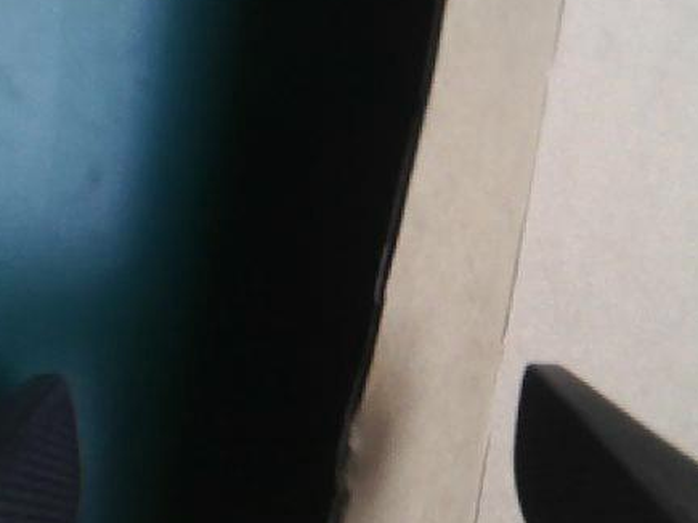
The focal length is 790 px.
Tell me the distance from the camera to the point at x=288, y=64. Answer in a sentence.
=> It's 143 mm away.
Need depth of the point at x=628, y=393 from the camera. Answer in a sentence.
=> I'd say 262 mm.
Estimate the camera's range to the point at x=166, y=356. Answer in a sentence.
=> It's 138 mm away.
What's the distance to the point at x=252, y=143 from the camera position? Answer in a sentence.
=> It's about 143 mm away.
Estimate how far from the lens the point at x=98, y=509 is. Answer in a sentence.
=> Its depth is about 135 mm.
Give me the range from the camera to the point at x=0, y=395. Answer in a sentence.
=> It's about 119 mm away.
Kindly provide the distance between the point at x=628, y=393 and the point at x=166, y=356. Answer in a sentence.
=> They're about 174 mm apart.
